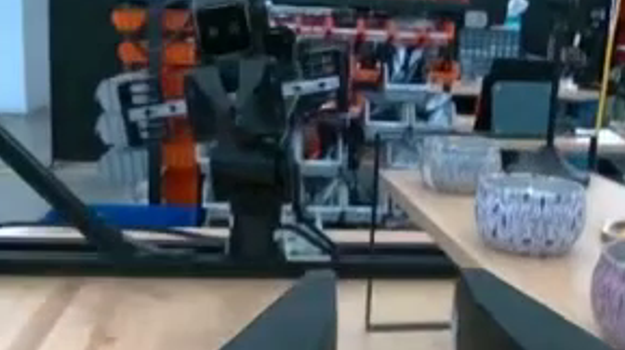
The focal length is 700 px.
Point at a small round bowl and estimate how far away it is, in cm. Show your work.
Location: (530, 206)
Endpoints: (476, 214), (584, 214)
Size in the image = 584 - 476 = 108 px
True size: about 5.8 cm
Distance from the camera = focal length * true size / size in the image = 700 * 5.8 / 108 = 37.6 cm
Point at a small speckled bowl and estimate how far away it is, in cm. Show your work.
Location: (459, 158)
Endpoints: (420, 165), (500, 165)
Size in the image = 500 - 420 = 80 px
True size: about 5.9 cm
Distance from the camera = focal length * true size / size in the image = 700 * 5.9 / 80 = 51.6 cm
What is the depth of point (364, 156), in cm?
240.4
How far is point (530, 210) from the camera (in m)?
0.372
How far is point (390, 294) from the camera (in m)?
0.718
